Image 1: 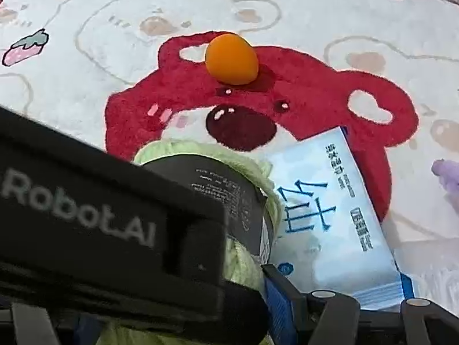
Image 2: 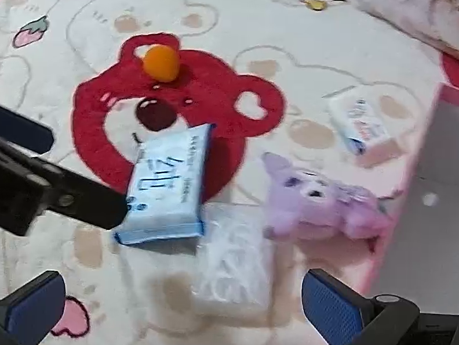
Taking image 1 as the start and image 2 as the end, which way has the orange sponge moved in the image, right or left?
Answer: left
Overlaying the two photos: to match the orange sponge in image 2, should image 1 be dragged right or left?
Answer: left
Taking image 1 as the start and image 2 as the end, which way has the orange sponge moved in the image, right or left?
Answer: left
